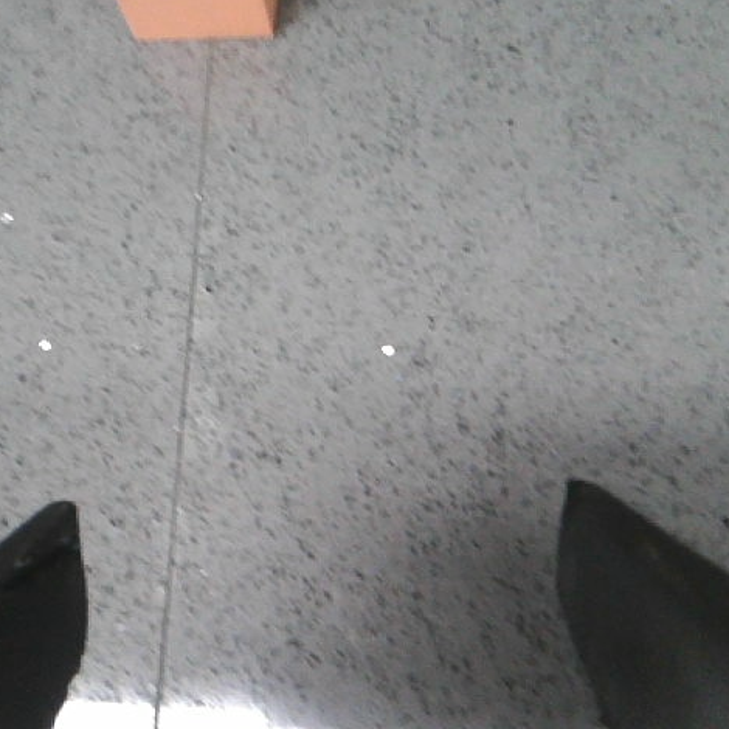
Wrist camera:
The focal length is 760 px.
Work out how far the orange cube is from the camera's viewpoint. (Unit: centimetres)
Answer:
31.5
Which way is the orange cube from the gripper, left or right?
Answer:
left
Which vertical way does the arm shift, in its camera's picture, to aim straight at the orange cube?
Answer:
up
